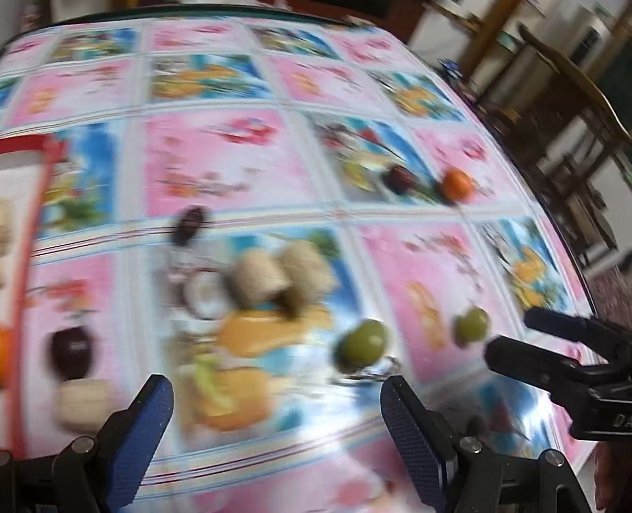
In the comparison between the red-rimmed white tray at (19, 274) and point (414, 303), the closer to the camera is the red-rimmed white tray at (19, 274).
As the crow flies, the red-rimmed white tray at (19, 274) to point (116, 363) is 74 mm.
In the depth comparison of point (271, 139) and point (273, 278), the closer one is point (273, 278).
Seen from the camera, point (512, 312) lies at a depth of 257 mm.
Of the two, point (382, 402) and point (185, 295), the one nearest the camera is point (382, 402).
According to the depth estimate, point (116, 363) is 135 mm from the camera.
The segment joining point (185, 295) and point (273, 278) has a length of 51 mm.
